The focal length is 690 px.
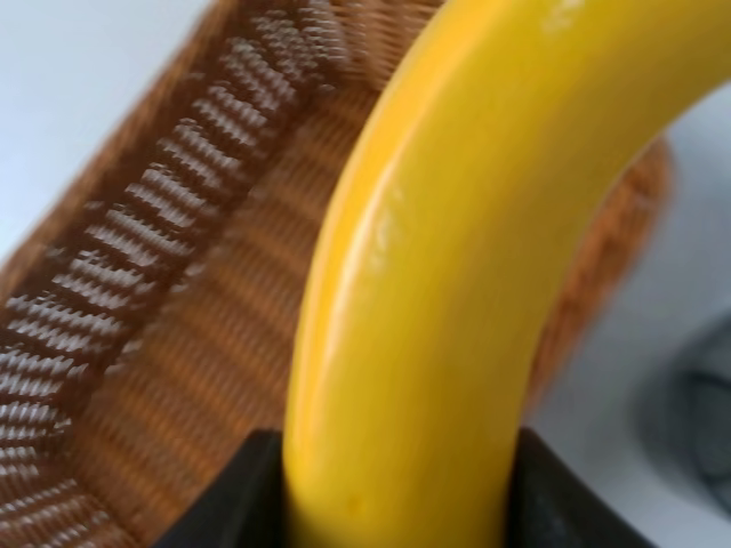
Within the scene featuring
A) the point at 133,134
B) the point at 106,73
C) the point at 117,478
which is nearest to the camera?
the point at 117,478

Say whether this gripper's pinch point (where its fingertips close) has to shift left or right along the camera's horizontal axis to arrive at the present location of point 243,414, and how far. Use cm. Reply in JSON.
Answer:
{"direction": "left", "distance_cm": 6.0}

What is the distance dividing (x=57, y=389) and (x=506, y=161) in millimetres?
297

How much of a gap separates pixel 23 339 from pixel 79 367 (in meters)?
0.036

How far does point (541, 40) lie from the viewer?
0.080 m

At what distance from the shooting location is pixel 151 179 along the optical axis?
0.305 m

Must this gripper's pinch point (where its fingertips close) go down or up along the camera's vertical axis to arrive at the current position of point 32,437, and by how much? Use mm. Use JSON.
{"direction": "down", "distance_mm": 44}

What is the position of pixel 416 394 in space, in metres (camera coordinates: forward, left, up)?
(0.086, -0.007, -0.014)

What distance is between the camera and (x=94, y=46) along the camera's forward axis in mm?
387

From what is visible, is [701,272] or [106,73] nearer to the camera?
[701,272]

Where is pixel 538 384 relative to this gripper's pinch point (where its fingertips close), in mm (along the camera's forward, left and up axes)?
(106, -53, -4)

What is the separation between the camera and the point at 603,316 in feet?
0.993

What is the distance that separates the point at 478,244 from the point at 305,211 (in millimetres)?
257

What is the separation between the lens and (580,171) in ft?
0.280

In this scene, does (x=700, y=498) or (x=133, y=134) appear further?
(x=133, y=134)

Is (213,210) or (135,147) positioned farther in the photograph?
(213,210)

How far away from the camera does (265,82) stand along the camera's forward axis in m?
0.325

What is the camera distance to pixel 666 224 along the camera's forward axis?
0.308m

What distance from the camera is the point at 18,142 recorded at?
378 mm

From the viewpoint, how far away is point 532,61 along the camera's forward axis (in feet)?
0.262

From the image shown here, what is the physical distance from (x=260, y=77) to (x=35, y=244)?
0.123 metres

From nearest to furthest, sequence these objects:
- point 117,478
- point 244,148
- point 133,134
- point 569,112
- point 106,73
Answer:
point 569,112 → point 117,478 → point 133,134 → point 244,148 → point 106,73

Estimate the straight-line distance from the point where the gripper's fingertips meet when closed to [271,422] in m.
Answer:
0.203

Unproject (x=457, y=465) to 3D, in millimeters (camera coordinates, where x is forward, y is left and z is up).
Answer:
(90, -12, -24)

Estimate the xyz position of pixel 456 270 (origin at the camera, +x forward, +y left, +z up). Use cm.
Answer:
(8.3, -1.1, 0.1)

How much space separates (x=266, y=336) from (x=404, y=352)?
24.6 centimetres

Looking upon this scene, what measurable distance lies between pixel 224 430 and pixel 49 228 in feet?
0.380
